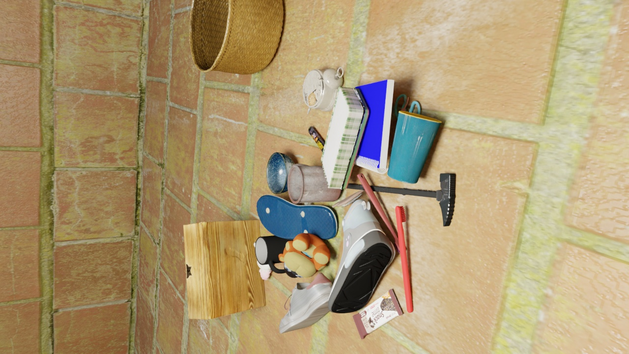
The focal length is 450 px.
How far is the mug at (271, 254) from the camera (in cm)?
125.6
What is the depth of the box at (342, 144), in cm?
97.9
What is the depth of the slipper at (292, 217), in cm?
119.4
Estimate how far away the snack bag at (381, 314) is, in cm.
97.1
